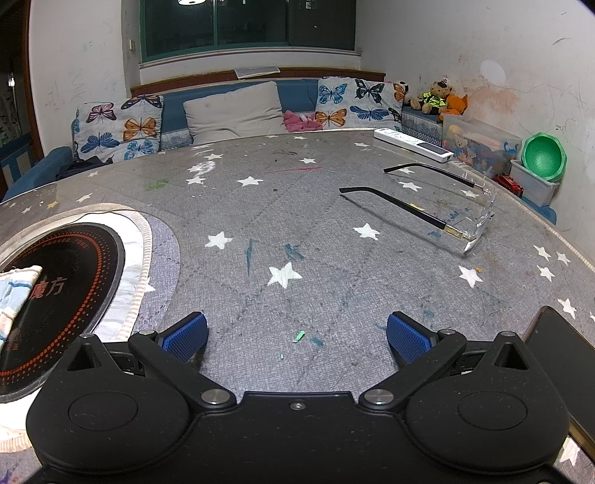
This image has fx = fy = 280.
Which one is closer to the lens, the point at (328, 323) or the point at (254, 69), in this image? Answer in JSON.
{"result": "point at (328, 323)"}

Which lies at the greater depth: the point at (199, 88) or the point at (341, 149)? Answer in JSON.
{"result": "point at (199, 88)"}

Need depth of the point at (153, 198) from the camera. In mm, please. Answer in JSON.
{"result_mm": 303}

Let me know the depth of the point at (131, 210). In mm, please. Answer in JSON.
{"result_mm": 282}

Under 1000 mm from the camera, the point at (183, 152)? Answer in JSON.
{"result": true}

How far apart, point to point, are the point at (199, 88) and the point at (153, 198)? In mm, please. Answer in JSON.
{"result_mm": 1613}

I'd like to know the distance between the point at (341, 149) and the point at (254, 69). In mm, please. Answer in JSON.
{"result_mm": 1829}

